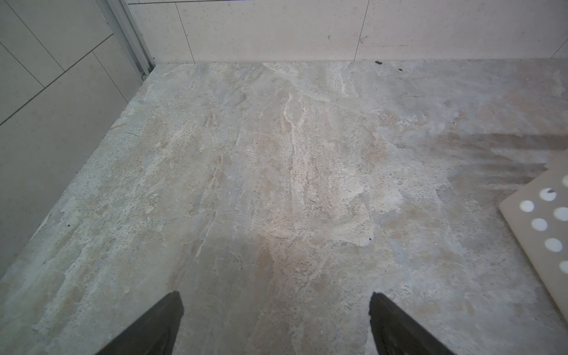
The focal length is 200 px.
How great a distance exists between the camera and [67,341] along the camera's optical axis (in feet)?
0.46

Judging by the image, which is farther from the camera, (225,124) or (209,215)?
(225,124)

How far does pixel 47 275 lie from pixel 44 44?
25.1 cm

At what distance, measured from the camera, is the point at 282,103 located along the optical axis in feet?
0.91

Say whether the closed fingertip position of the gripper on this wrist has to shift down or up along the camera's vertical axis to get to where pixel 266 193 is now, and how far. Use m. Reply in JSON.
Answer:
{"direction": "up", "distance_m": 0.039}

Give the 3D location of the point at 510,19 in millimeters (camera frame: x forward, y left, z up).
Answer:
(305, -354, 231)

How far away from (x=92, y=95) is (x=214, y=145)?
0.697 ft

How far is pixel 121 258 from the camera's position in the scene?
0.560ft

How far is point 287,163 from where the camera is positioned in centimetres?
21.7

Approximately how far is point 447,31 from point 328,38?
187 mm

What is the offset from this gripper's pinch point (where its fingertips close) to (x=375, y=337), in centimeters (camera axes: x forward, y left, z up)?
(-1.0, -4.2, -1.3)

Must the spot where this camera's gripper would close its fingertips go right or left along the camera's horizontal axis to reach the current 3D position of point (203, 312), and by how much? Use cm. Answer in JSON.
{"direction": "left", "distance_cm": 5.5}

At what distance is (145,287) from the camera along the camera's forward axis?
0.516 ft

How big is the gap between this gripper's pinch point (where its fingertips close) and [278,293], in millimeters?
62

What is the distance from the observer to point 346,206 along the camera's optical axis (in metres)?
0.19

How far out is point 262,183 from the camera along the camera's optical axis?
0.20m

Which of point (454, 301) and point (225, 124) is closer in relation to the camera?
point (454, 301)

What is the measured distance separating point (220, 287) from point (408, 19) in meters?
0.43

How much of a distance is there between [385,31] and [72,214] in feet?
1.55

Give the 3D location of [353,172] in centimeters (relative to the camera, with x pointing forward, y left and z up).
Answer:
(20.6, -7.7, 0.7)

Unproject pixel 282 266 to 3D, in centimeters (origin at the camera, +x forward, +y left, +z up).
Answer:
(16.0, -0.3, -6.5)

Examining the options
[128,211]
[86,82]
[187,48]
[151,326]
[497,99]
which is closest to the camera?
[151,326]

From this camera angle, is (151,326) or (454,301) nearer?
(151,326)

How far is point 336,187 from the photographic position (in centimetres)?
19.8

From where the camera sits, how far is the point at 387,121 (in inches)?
9.68

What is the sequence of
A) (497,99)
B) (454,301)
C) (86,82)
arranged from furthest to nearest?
(86,82)
(497,99)
(454,301)

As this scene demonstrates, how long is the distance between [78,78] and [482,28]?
0.60 metres
